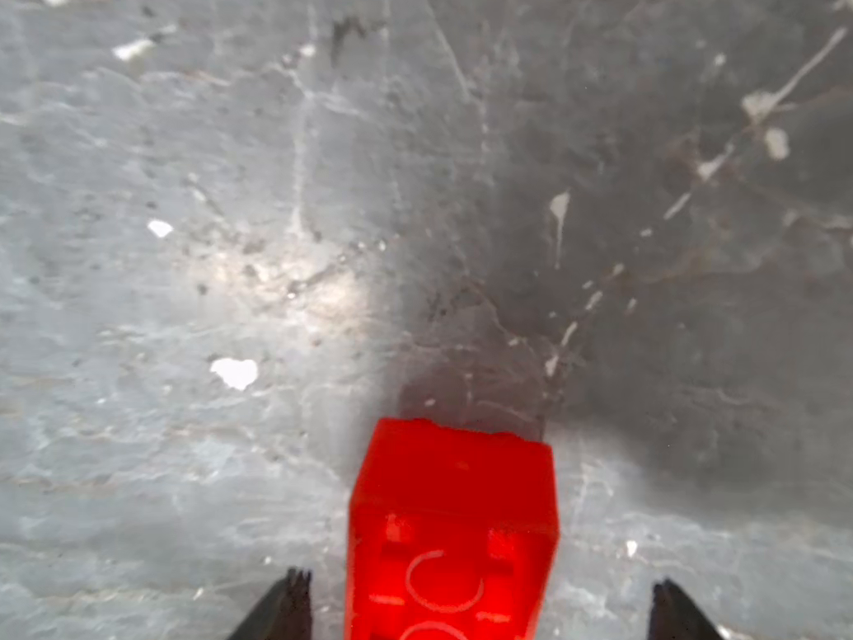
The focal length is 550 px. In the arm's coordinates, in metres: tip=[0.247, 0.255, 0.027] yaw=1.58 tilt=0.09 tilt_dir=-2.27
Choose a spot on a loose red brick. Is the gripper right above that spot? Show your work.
Loose red brick: at (449, 610)
Where the gripper would land: (488, 608)
Error right in the image ~ -0.006 m
Error up in the image ~ 0.004 m
Image right, in the arm's axes = (cos(yaw), sin(yaw)) = (cos(1.58), sin(1.58)) = (-0.009, 1.000)
Image up, in the arm's axes = (-sin(yaw), cos(yaw)) = (-1.000, -0.009)
Move = error right * image right + error up * image up = -0.006 * (-0.009, 1.000) + 0.004 * (-1.000, -0.009) = (-0.004, -0.006) m
New position = tip + move = (0.247, 0.255) + (-0.004, -0.006) = (0.243, 0.249) m
Length of the move = sqrt((-0.004)**2 + (-0.006)**2) = 0.007 m
Lined up (within 0.02 m)? 0.007 < 0.02, so yes
